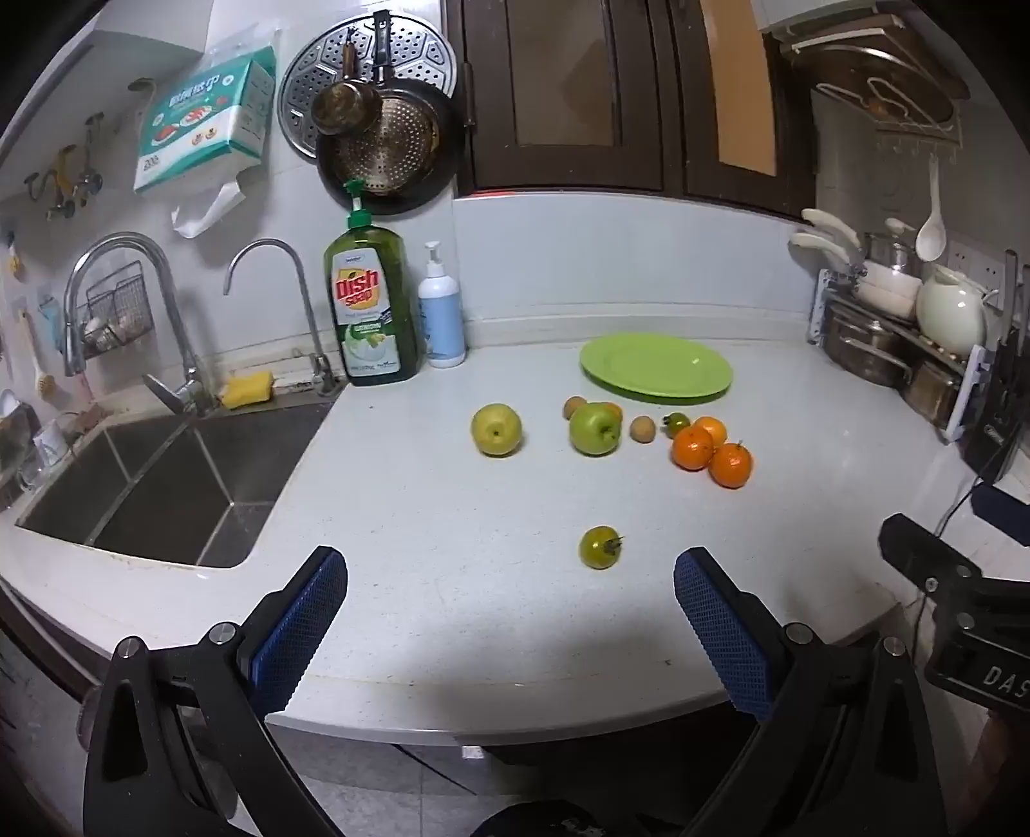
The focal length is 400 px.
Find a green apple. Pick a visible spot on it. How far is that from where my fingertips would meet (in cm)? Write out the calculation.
Where the fingertips would meet: pixel (510, 541), depth ≈ 13.1 cm
Green apple: pixel (495, 425), depth ≈ 37.0 cm
Ahead = object depth − fingertip depth = 37.0 − 13.1 = 23.9 cm
Right of the fingertips ≈ -1.4 cm
Down from the fingertips ≈ -4.6 cm
Total distance = √(ahead² + right² + down²) = √(23.9² + (-1.4)² + (-4.6)²) = 24.4 cm
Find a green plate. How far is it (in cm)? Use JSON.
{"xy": [649, 364], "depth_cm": 55.5}
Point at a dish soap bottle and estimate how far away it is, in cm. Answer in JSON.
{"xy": [370, 306], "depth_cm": 48.9}
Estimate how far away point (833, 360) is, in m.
0.586
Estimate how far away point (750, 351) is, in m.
0.617
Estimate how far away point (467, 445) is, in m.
0.412
